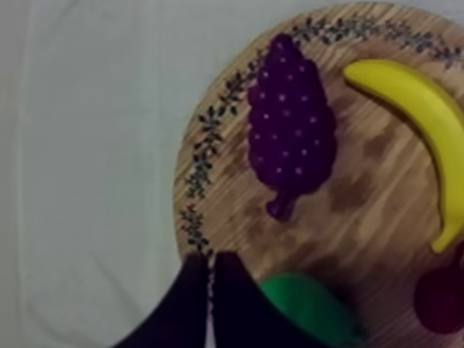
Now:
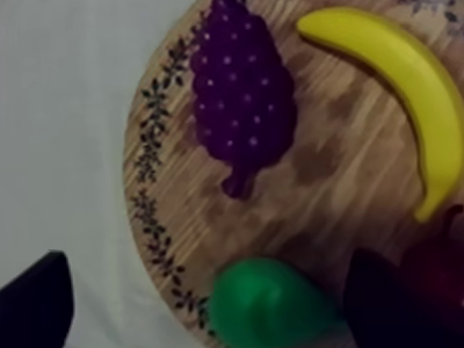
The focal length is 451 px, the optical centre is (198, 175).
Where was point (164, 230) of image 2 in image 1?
[207, 242]
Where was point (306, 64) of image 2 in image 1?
[348, 106]
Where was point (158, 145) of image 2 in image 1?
[209, 166]
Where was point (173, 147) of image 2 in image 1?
[223, 169]
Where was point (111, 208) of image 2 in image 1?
[158, 219]
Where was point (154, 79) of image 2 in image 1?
[211, 106]
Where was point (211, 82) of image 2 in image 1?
[267, 116]
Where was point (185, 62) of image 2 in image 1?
[240, 94]
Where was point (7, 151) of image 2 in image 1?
[59, 157]
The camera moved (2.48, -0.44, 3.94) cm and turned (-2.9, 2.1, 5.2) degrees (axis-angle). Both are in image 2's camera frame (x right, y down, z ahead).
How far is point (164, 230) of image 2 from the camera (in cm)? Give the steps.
Same point in image 1: (207, 242)
Lens distortion: small
Without the rotation = (207, 242) rotated by (2.9, -2.1, -5.2) degrees = (195, 219)
Disparity in x = 195 − 164 = 31 px
Pixels from centre = 195 − 198 = -3 px
Depth = (focal length × move right − pixels from centre × move ahead) / disparity = (451 × 2.48 − (-3) × 3.94) / 31 = (1118.48 − (-11.82)) / 31 = 1130.3 / 31 = 36.5 cm
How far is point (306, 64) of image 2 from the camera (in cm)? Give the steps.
Same point in image 1: (348, 106)
Lens distortion: too large to triangulate
Depth by eye ≈ 30.3 cm
